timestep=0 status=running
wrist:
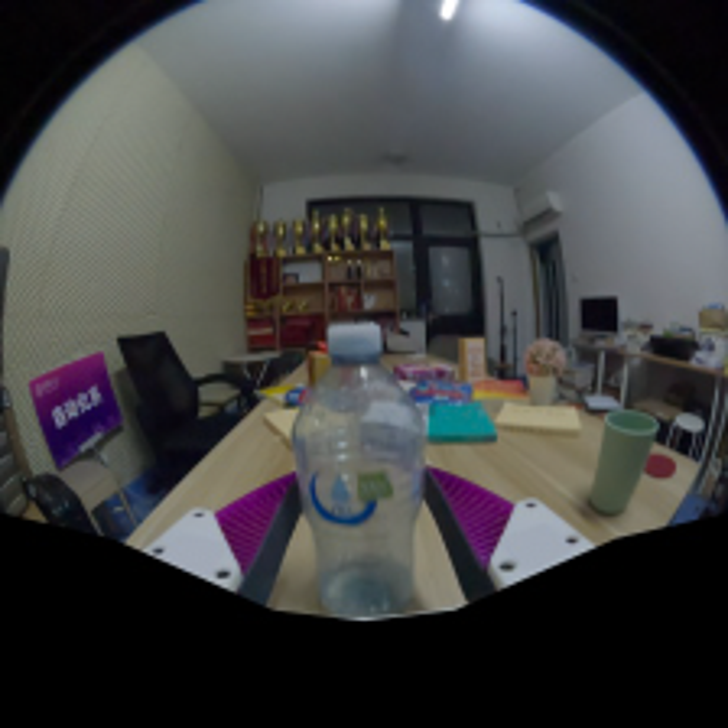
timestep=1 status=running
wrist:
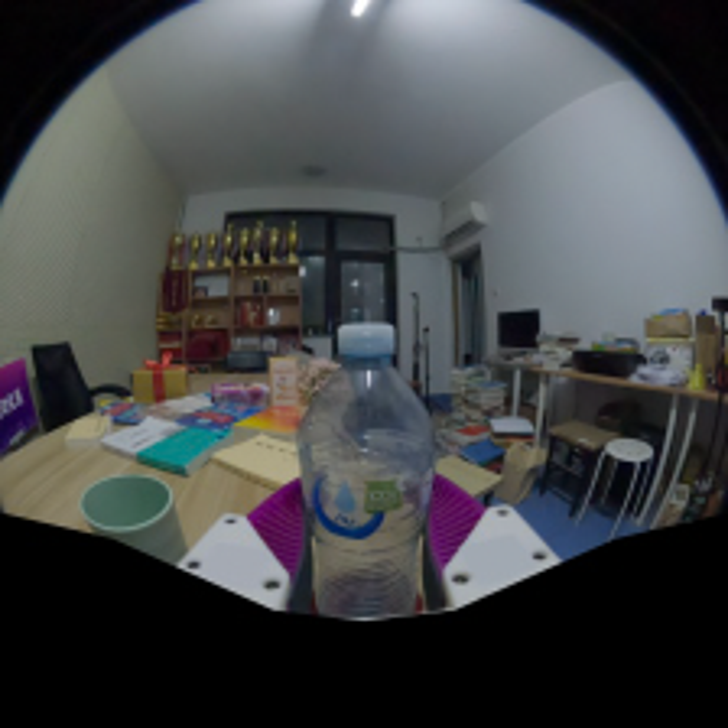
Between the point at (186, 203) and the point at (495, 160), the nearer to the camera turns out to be the point at (495, 160).
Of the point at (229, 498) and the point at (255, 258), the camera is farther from the point at (255, 258).
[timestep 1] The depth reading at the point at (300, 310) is three hundred twenty-one centimetres.
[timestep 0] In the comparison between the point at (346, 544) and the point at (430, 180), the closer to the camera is the point at (346, 544).
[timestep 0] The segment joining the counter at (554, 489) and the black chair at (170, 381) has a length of one hundred sixty-three centimetres.
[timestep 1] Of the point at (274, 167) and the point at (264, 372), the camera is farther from the point at (274, 167).
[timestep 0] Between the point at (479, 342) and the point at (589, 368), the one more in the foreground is the point at (479, 342).
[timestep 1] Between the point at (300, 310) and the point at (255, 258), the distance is eighty-six centimetres.
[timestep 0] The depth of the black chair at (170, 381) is one hundred twenty-six centimetres.
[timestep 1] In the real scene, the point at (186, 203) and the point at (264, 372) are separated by two hundred ninety-one centimetres, point to point.
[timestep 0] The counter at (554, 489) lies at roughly twenty-nine centimetres from the camera.
